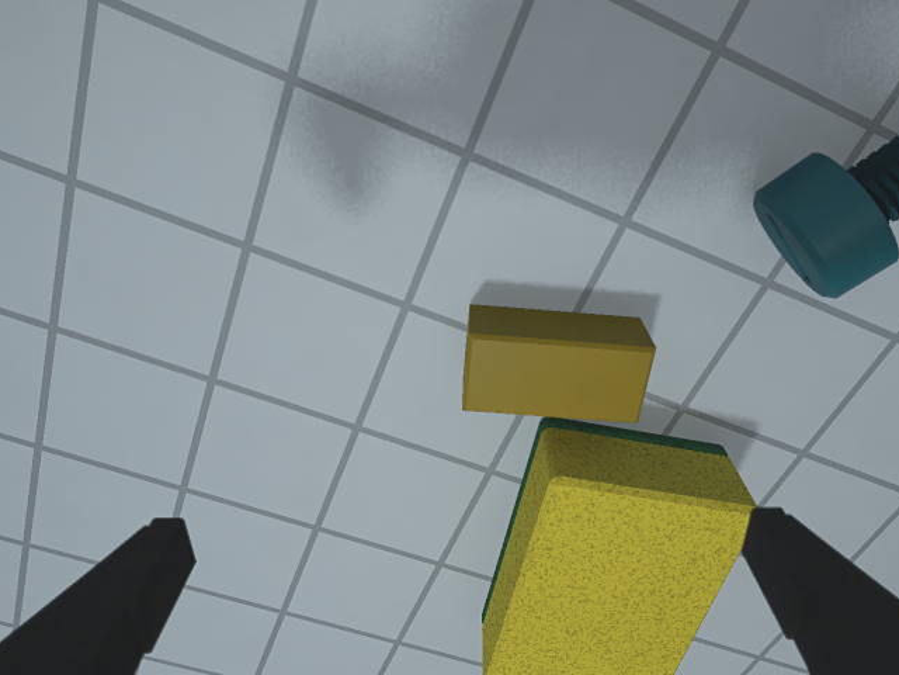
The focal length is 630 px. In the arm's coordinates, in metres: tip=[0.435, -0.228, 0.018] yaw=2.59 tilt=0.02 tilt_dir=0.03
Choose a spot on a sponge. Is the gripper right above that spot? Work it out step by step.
Sponge: at (611, 551)
Going straight down, the gripper lands at: (472, 339)
Offset right in the picture ≈ 0.047 m
Offset up in the picture ≈ -0.074 m
Picture right, in the arm's axes = (cos(yaw), sin(yaw)) = (cos(2.59), sin(2.59)) = (-0.852, 0.524)
Picture up, in the arm's axes = (-sin(yaw), cos(yaw)) = (-0.524, -0.852)
Move = offset right × picture right + offset up × picture up = 0.047 × (-0.852, 0.524) + (-0.074) × (-0.524, -0.852) = (-0.001, 0.088) m
Goal = tip + move = (0.435, -0.228) + (-0.001, 0.088) = (0.434, -0.140) m
Length of the move = √((-0.001)² + 0.088²) = 0.088 m
Lined up (within 0.02 m)? 0.088 ≥ 0.02, so no
